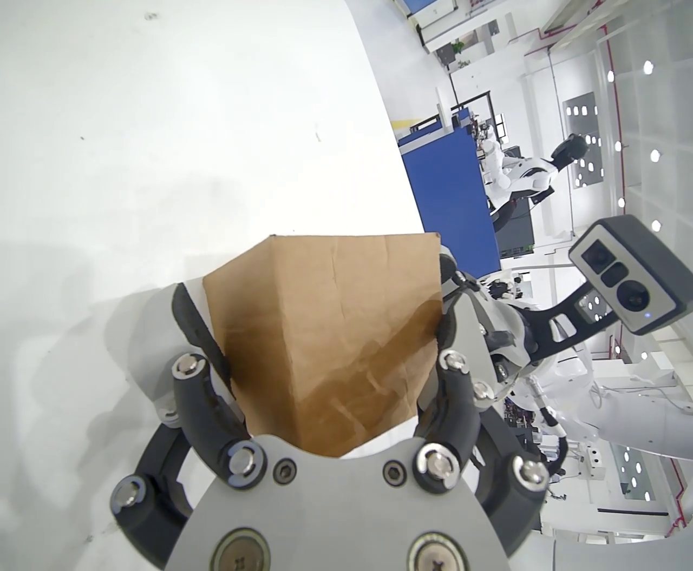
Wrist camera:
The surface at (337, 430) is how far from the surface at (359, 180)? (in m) 0.309 m
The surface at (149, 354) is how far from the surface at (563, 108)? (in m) 9.894 m
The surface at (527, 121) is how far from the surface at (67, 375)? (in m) 9.779 m
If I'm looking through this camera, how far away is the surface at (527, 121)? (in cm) 675.8 cm
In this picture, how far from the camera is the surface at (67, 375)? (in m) 0.092 m
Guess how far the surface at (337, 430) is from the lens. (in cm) 10.4 cm
